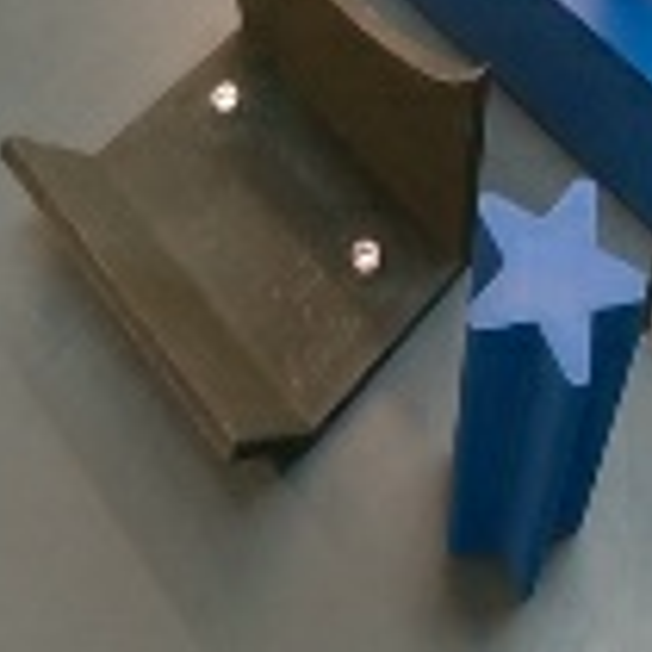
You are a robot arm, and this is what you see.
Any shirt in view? no
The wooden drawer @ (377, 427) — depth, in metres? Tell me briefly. I don't see a wooden drawer.
